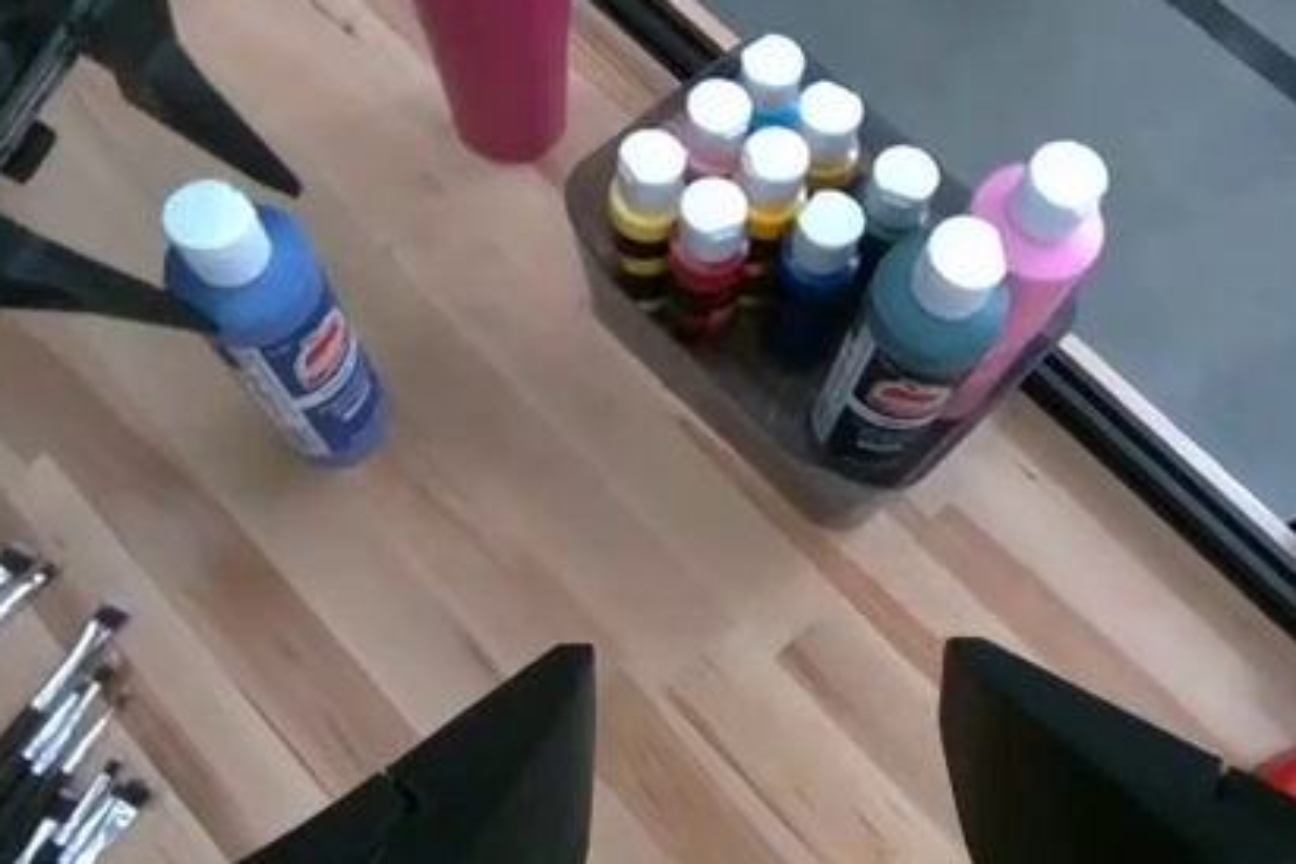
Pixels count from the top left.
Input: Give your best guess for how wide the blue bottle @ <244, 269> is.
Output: 44 mm.
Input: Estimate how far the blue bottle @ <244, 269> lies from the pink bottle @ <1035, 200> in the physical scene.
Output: 267 mm.
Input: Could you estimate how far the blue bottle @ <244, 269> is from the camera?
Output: 334 mm.
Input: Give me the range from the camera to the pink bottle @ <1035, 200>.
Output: 350 mm.
